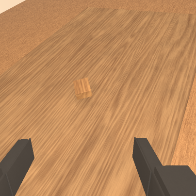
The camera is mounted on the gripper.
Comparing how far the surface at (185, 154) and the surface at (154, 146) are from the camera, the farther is the surface at (185, 154).
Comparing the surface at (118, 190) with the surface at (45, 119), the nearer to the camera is the surface at (118, 190).
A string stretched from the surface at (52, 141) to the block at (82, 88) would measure 13.1cm.
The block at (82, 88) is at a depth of 32.1cm.
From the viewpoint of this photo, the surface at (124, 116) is 29.0cm away.
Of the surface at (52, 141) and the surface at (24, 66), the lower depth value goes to the surface at (52, 141).
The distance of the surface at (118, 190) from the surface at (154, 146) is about 9.4cm.
